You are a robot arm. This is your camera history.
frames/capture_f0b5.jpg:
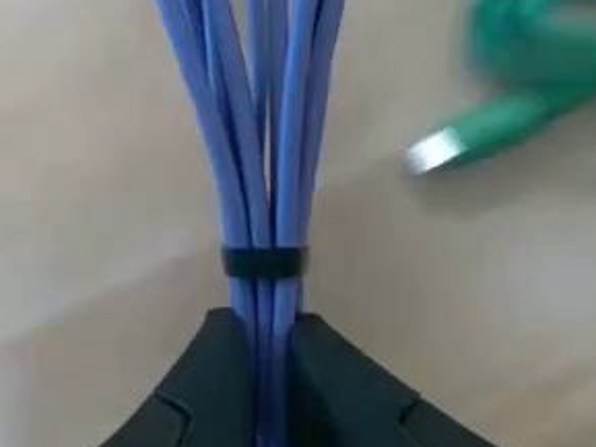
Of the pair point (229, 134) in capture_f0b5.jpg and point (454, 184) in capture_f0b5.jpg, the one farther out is point (454, 184) in capture_f0b5.jpg.
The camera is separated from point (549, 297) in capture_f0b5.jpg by 13.8 cm.
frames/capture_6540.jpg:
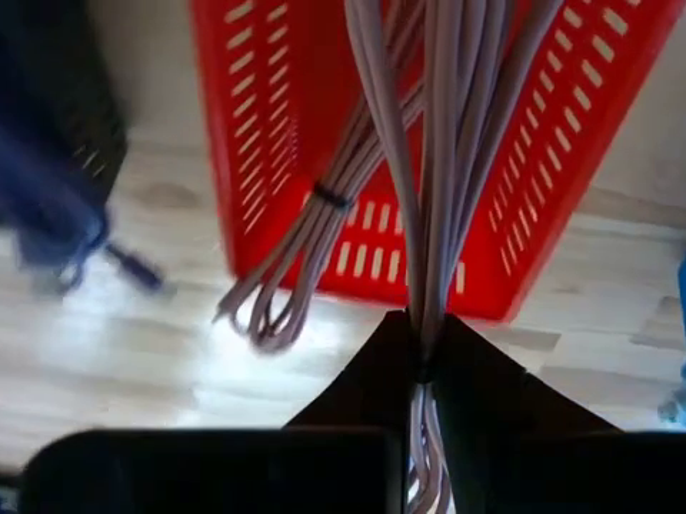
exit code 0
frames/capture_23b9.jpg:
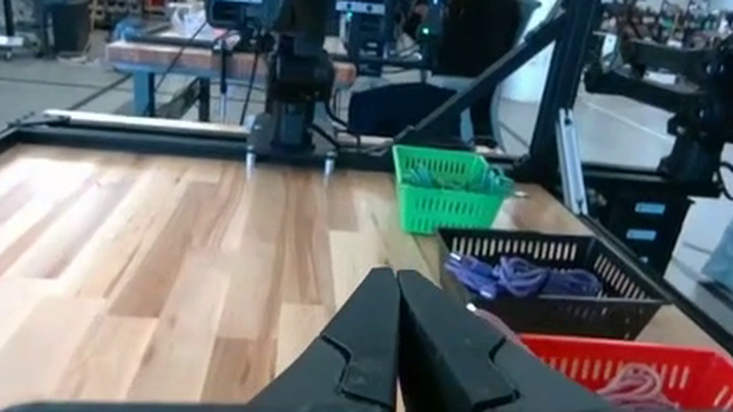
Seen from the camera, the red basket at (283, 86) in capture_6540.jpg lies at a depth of 17.2 cm.
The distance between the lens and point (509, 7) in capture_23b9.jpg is 225.8 cm.
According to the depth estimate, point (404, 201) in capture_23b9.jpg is 57.7 cm from the camera.
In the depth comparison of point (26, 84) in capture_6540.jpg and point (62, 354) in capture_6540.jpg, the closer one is point (26, 84) in capture_6540.jpg.
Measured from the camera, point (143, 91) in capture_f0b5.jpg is 13.9 cm away.
